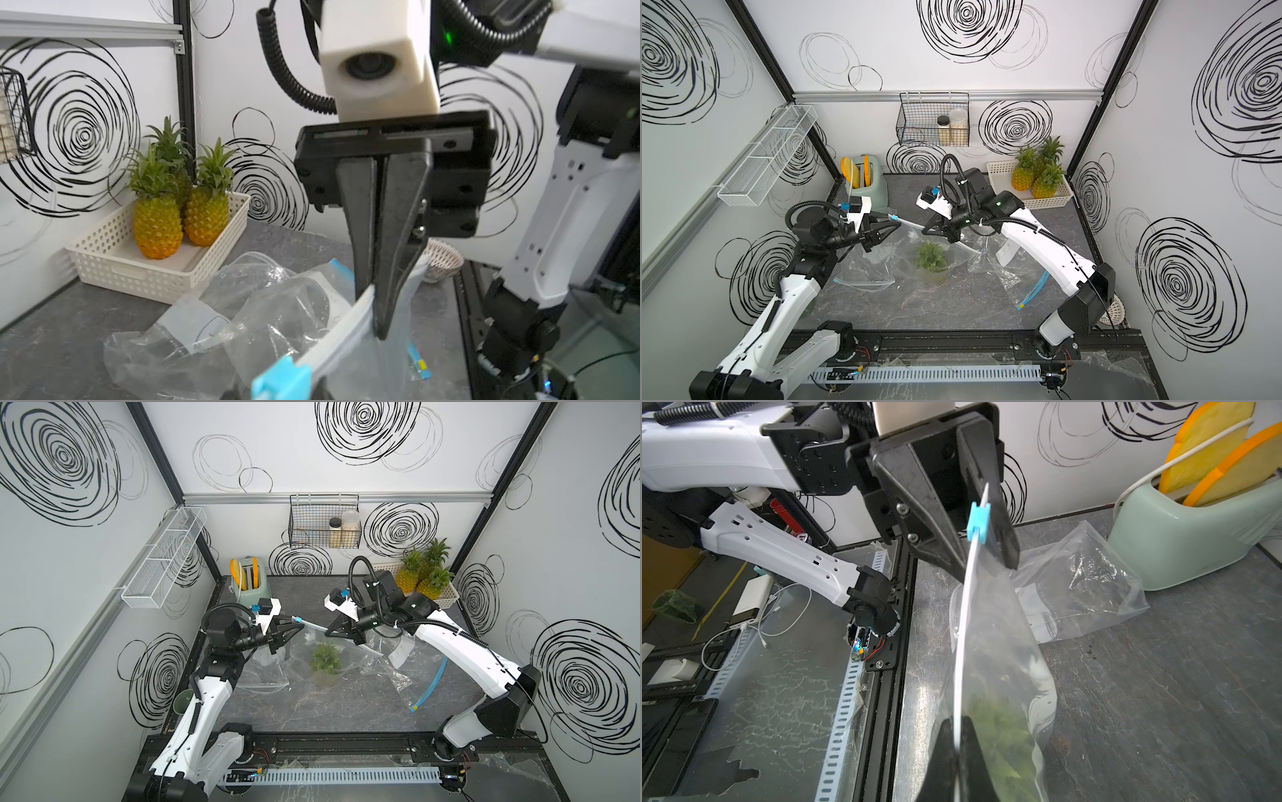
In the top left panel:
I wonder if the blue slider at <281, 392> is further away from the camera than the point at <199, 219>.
no
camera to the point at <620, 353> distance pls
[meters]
Depth: 0.638 m.
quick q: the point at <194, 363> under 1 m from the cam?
yes
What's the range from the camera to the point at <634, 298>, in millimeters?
791 mm.
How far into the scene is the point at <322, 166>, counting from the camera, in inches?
It's roughly 7.5 in from the lens.
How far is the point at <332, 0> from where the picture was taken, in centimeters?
Estimated at 11.6 cm.
